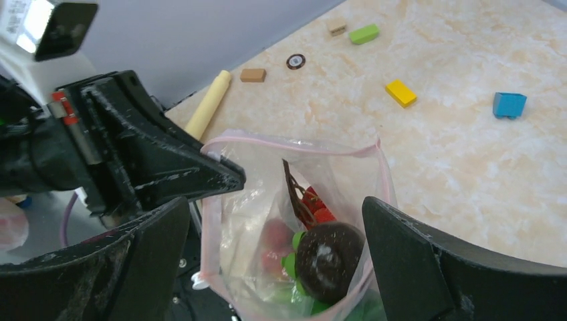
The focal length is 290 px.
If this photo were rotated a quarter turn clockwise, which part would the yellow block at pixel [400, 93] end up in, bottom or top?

Bottom.

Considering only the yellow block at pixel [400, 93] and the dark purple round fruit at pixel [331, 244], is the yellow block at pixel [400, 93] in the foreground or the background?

The background.

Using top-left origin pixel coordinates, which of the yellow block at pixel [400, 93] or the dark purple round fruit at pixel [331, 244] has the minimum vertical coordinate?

The yellow block.

